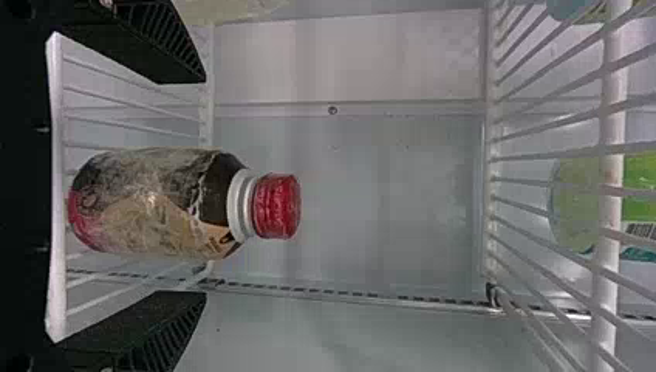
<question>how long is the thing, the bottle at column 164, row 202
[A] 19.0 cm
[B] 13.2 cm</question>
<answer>[B] 13.2 cm</answer>
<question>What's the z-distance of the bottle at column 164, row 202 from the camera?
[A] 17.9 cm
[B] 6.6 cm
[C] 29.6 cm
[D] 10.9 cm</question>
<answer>[A] 17.9 cm</answer>
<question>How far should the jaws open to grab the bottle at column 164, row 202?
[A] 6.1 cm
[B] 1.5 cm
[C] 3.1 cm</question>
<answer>[A] 6.1 cm</answer>
